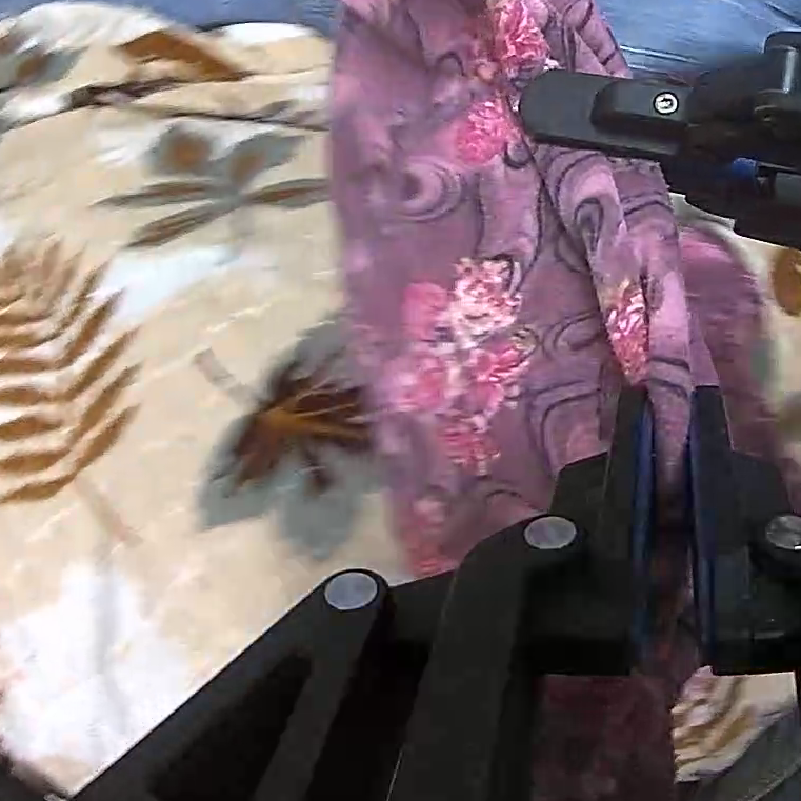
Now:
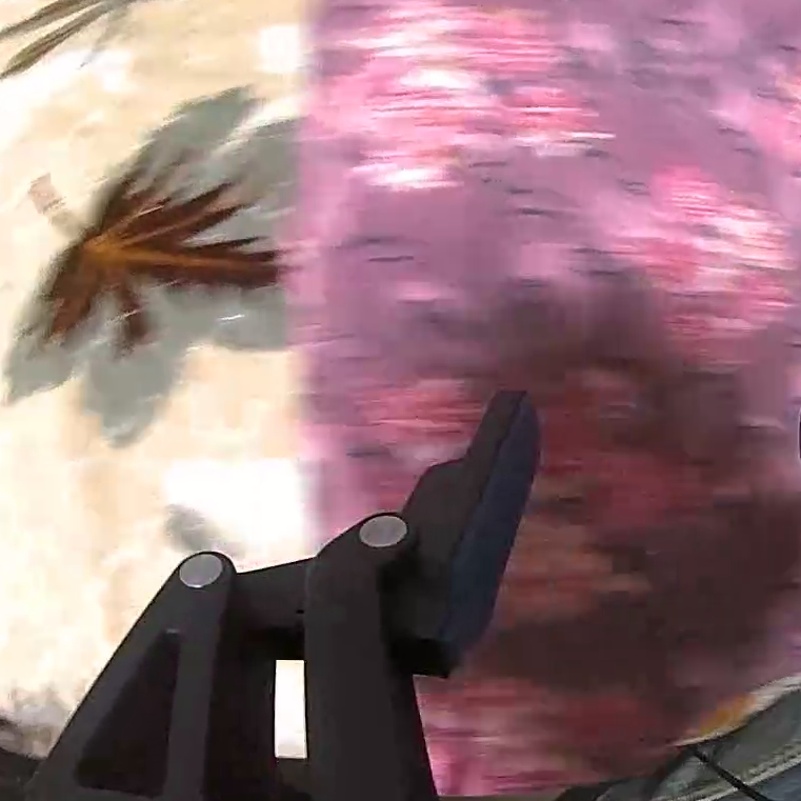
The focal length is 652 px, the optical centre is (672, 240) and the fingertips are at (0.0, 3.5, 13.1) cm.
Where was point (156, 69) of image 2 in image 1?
[294, 278]
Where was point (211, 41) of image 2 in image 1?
[329, 257]
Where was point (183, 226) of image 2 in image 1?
[346, 408]
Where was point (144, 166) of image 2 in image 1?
[303, 358]
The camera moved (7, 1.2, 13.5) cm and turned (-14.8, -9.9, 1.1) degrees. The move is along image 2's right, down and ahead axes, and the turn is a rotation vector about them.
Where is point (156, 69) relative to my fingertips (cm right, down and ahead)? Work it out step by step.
Same point in image 1: (294, 278)
Lens distortion: too large to triangulate
Depth: about 21.2 cm
Right of the camera: about -22.7 cm
Down from the camera: about -7.5 cm
Offset = (right, down, depth) - fingertips = (-22.7, -7.5, 21.2) - (0.0, 3.5, 13.1) = (-22.7, -11.0, 8.1) cm
Is that point where the fingertips would close? no
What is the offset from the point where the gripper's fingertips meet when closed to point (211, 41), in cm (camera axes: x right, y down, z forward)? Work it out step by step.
Same point in image 1: (329, 257)
Lens distortion: too large to triangulate
Depth: about 23.2 cm
Right of the camera: about -21.0 cm
Down from the camera: about -9.1 cm
Offset = (right, down, depth) - fingertips = (-21.0, -9.1, 23.2) - (0.0, 3.5, 13.1) = (-21.0, -12.6, 10.1) cm
Is that point where the fingertips would close? no
